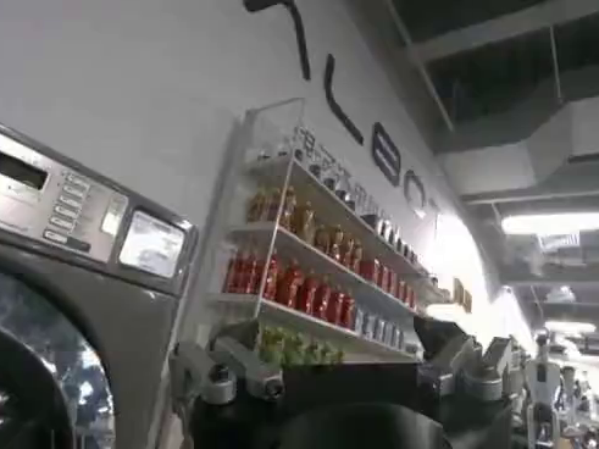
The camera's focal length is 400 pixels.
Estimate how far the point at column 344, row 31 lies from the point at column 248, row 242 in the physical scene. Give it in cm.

It comes to 148 centimeters.

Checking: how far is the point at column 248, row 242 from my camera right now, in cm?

The camera is 150 centimeters from the point at column 248, row 242.

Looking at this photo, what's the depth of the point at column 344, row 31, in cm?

The depth is 228 centimeters.

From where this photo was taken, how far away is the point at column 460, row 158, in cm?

Around 287 centimeters.

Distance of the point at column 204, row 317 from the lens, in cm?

145 centimeters or so.

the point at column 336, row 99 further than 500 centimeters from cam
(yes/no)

No.

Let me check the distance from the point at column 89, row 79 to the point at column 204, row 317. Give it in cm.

They're about 85 centimeters apart.

